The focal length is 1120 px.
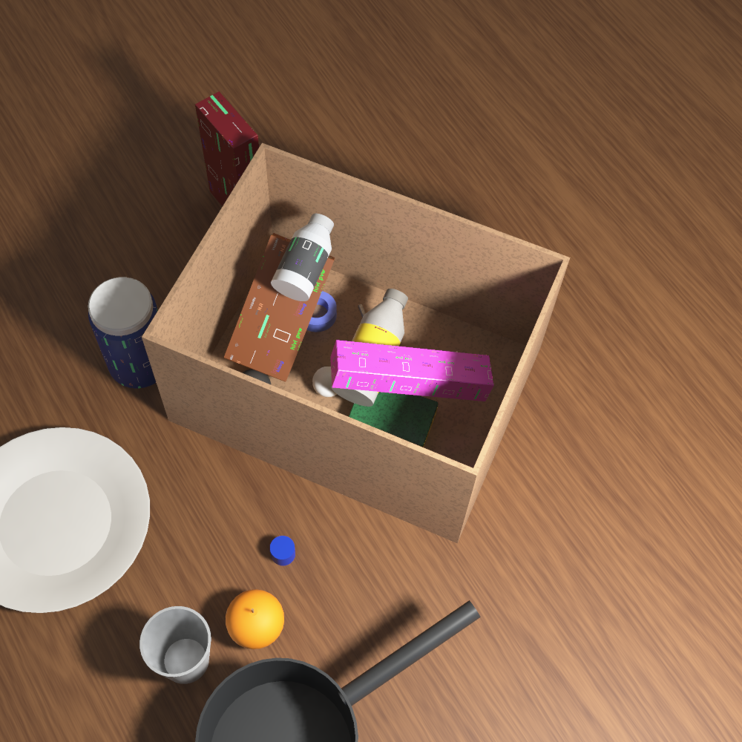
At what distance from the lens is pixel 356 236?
1447 mm

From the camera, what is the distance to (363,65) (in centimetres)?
172.2

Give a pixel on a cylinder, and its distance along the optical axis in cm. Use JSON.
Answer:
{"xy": [283, 550], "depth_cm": 133.5}

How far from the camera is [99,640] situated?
130.5 cm

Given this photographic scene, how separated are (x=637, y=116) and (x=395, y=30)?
1.311 ft

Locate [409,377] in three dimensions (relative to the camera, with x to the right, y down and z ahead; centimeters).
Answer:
(4.6, 0.8, 134.3)

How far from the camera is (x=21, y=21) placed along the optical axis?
174.6 cm

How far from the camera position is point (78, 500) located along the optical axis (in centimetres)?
138.0

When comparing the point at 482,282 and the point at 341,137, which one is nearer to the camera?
the point at 482,282

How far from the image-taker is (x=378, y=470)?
127.9cm

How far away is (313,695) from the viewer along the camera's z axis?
127.8cm

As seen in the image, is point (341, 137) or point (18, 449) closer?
point (18, 449)

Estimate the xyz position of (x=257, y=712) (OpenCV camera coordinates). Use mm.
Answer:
(-128, 387, 1268)

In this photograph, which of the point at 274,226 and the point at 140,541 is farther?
the point at 274,226

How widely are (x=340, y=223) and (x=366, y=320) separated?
0.137 meters

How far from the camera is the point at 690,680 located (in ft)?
4.267

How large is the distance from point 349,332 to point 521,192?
13.44 inches

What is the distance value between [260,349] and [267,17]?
63.5cm

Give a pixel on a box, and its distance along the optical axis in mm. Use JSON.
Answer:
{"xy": [224, 144], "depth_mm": 1428}
